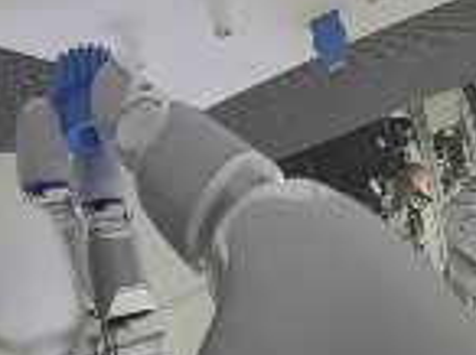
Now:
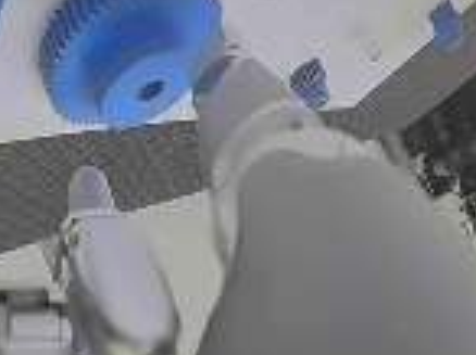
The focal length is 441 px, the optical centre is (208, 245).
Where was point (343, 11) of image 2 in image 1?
out of view
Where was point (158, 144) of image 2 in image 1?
out of view
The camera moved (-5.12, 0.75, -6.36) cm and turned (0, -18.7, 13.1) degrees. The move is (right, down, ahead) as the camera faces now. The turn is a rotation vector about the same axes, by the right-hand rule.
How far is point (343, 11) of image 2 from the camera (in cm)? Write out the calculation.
In image 1: out of view, so can't triangulate
Estimated depth ≈ 21.3 cm
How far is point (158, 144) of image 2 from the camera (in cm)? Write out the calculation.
In image 1: out of view, so can't triangulate
Estimated depth ≈ 25.3 cm
